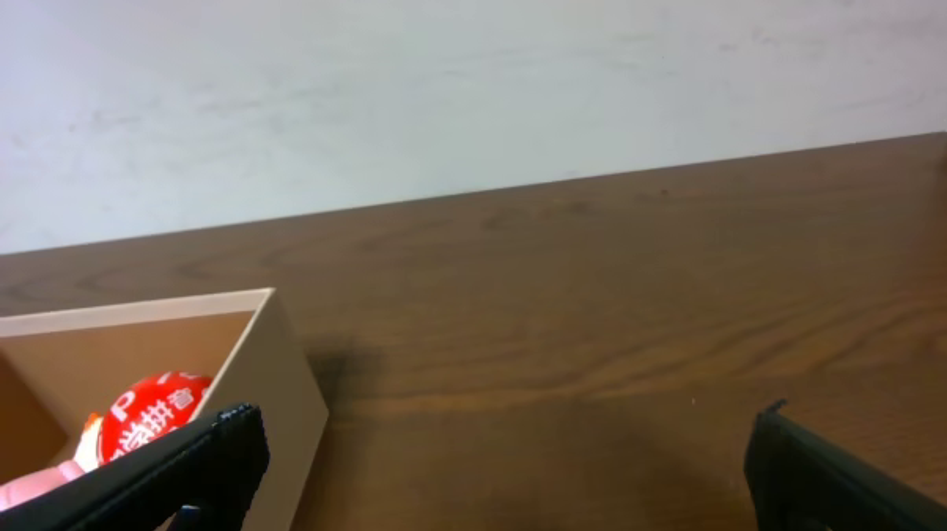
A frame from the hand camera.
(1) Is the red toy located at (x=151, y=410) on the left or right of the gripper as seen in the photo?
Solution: Left
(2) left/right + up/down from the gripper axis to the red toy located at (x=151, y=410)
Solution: Left: 167 mm, then down: 95 mm
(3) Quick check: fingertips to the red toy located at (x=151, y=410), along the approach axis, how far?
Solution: 118 mm
